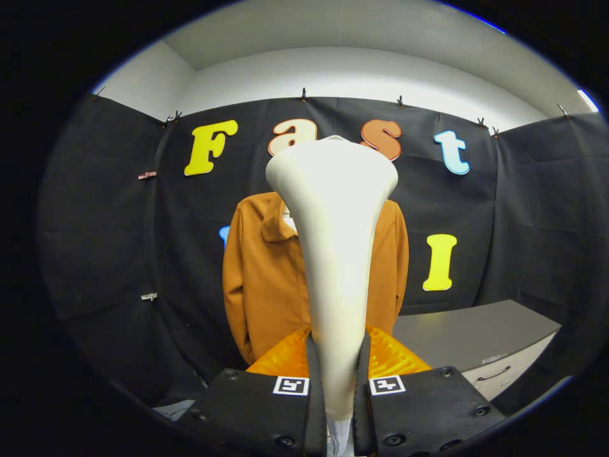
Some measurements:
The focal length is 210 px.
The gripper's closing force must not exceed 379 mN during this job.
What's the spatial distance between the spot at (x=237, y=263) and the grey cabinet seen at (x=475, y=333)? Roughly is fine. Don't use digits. Sixty-five centimetres.
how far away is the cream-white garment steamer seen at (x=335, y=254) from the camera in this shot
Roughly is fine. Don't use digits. Ten centimetres.
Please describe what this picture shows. A gripper holds a cream-white device with a flared head in front of a brown-orange jacket, with colourful letters on a black cloth backdrop and a grey-topped cabinet to the right.
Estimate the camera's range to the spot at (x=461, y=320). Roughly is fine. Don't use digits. Forty-two centimetres.
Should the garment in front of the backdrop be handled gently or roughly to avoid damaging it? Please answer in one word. Gently
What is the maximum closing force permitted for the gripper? The maximum permitted closing force is 379 mN.
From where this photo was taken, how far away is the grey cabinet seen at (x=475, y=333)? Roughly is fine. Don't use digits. Thirty-three centimetres.
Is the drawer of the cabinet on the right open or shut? Shut
